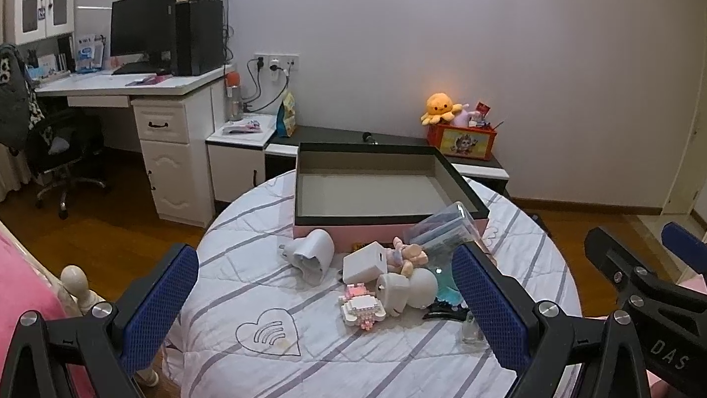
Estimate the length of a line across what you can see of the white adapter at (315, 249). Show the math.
Actual span ≈ 5.8 cm
Endpoints: (296, 268), (330, 236)
Span in pixels = √((330 − 296)² + (268 − 236)²) = 47 px
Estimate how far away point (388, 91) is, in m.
1.576
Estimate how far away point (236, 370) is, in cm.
23.1
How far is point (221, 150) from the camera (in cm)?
142.1
